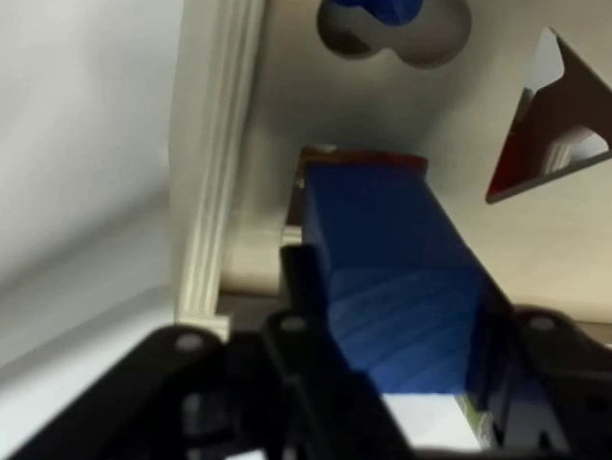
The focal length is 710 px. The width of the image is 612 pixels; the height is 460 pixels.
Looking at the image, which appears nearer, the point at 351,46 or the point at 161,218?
the point at 351,46

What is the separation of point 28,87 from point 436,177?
174 mm

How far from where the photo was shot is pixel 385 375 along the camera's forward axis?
0.146m

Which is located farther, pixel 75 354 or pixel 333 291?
pixel 75 354

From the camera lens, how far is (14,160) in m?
0.294

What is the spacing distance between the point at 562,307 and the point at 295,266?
11.8 cm

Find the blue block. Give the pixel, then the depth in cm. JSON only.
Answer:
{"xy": [393, 288], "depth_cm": 14.3}

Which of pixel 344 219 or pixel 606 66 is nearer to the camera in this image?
pixel 344 219

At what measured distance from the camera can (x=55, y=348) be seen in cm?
22.7

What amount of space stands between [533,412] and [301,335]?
1.51 inches

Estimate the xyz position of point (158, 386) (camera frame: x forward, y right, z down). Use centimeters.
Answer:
(10.6, -2.2, 2.4)

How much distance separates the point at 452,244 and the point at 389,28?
6.6cm

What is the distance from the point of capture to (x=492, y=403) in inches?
5.42

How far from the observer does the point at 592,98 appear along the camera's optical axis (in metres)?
0.212

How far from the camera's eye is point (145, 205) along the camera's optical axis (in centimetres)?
31.6

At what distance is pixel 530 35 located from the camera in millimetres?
189

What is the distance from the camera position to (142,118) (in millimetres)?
296

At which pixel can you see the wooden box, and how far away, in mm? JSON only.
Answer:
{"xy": [587, 241], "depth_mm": 225}

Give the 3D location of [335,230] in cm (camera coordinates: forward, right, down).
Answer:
(15.6, 0.6, 0.0)
